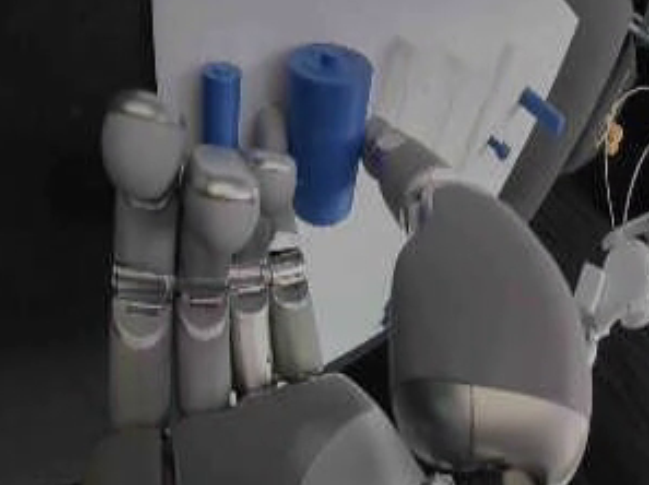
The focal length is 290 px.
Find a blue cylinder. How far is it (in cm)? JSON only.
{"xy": [328, 84], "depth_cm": 9.8}
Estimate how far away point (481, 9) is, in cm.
14.8
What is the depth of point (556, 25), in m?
0.203
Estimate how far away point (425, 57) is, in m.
0.149
